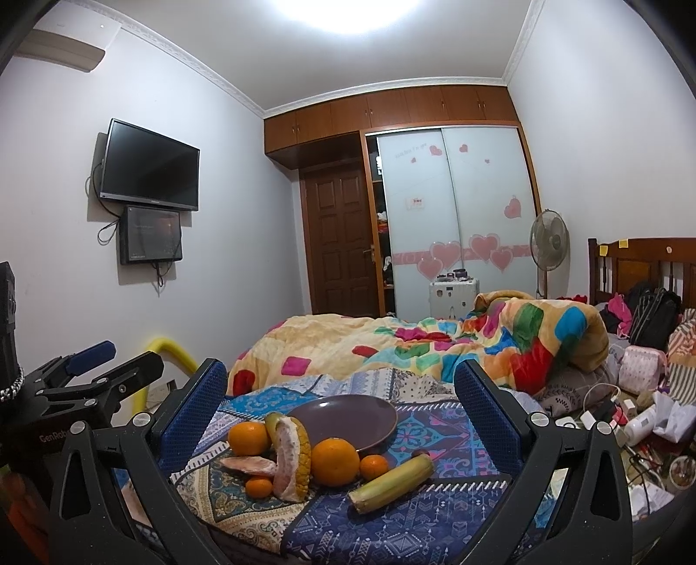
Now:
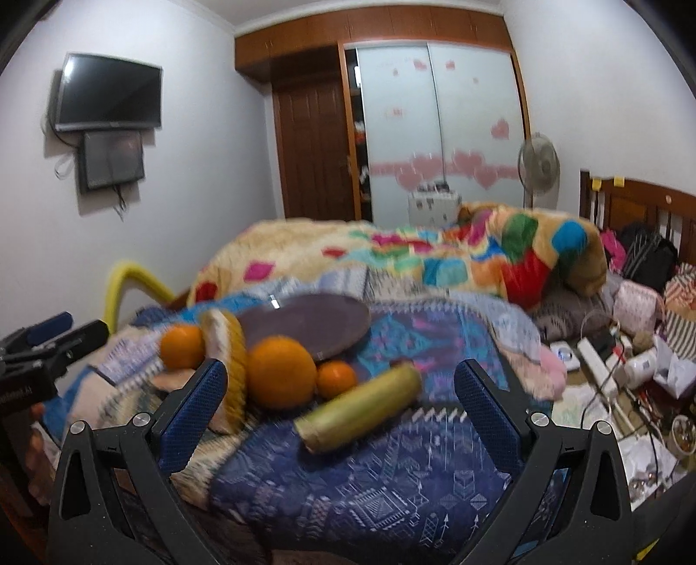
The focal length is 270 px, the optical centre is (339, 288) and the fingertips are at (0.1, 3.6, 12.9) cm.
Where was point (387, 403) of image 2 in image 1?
[410, 481]
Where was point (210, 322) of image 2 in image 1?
[279, 424]
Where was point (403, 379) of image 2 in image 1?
[421, 465]
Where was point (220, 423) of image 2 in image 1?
[291, 496]
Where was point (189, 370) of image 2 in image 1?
[257, 457]
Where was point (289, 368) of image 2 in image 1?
[340, 459]
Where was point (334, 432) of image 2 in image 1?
[374, 499]
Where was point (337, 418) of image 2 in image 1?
[376, 490]
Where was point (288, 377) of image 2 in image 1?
[339, 464]
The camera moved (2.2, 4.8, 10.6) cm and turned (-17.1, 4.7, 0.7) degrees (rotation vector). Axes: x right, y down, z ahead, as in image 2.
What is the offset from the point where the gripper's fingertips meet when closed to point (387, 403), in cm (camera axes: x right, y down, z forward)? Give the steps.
Match in image 1: (410, 481)
Lens distortion: too large to triangulate
Estimated depth: about 19.0 cm
Right of the camera: about 3.6 cm
Down from the camera: about 8.8 cm
From the fingertips = (right, down, depth) - fingertips = (3.6, 8.8, 19.0) - (0.1, 3.6, 12.9) = (3.5, 5.2, 6.1) cm
If I closed now, would that point be between the fingertips? no
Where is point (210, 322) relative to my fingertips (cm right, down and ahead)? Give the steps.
Match in image 1: (279, 424)
Lens distortion: too large to triangulate
Estimated depth: about 23.4 cm
Right of the camera: about -12.3 cm
Down from the camera: about 3.3 cm
From the fingertips = (right, down, depth) - fingertips = (-12.3, 3.3, 23.4) - (0.1, 3.6, 12.9) = (-12.4, -0.3, 10.5) cm
If I closed now, would that point be between the fingertips? no
